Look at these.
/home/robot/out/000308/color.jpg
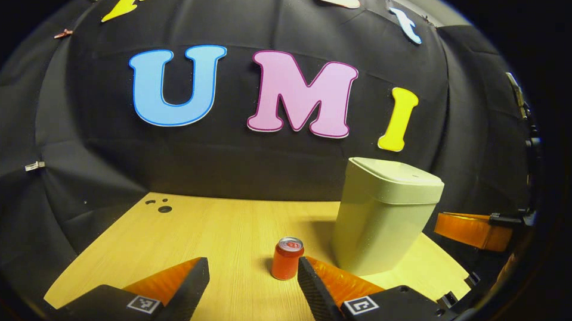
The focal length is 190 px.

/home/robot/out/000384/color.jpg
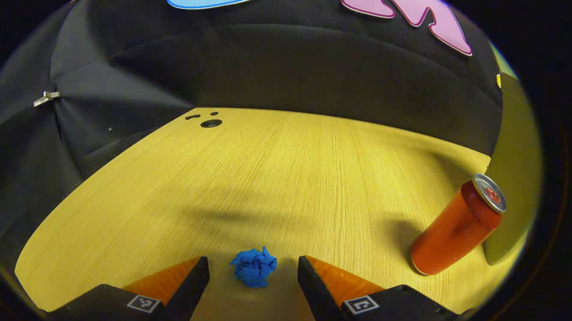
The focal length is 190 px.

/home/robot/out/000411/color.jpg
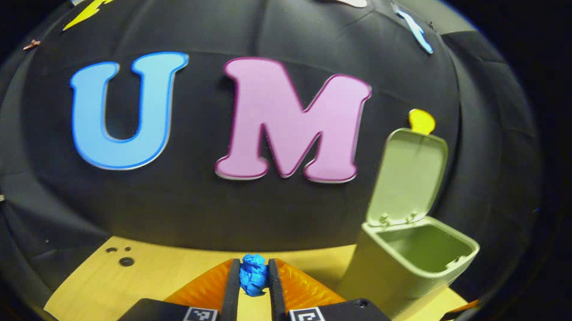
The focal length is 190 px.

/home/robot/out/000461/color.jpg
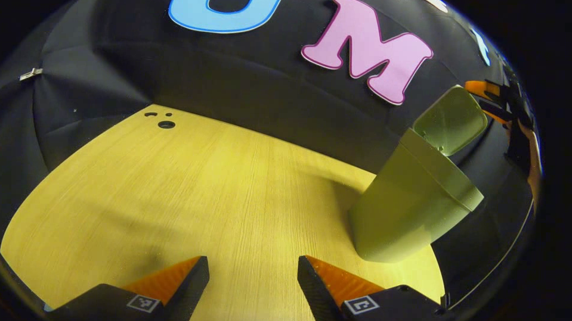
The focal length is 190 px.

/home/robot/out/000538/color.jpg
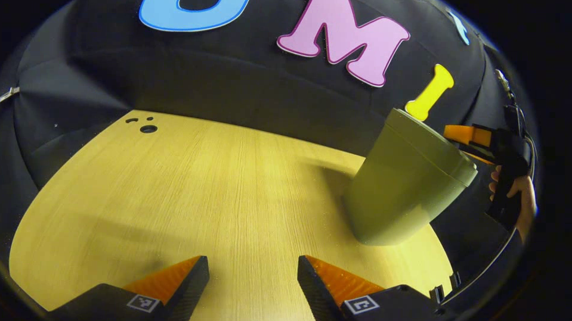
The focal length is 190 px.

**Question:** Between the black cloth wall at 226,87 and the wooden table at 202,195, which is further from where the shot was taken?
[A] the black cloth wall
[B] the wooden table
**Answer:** A

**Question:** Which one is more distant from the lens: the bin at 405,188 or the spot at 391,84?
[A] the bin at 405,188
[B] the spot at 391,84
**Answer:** B

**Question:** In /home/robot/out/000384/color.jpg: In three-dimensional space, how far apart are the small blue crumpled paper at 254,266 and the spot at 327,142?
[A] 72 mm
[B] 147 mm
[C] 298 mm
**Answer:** C

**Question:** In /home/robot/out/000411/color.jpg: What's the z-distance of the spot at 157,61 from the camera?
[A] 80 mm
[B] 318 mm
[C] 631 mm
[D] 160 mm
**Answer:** B

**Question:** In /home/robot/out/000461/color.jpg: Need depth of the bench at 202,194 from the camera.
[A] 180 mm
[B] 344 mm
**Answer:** B

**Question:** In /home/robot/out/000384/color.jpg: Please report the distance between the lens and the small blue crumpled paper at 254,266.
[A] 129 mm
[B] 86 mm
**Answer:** A

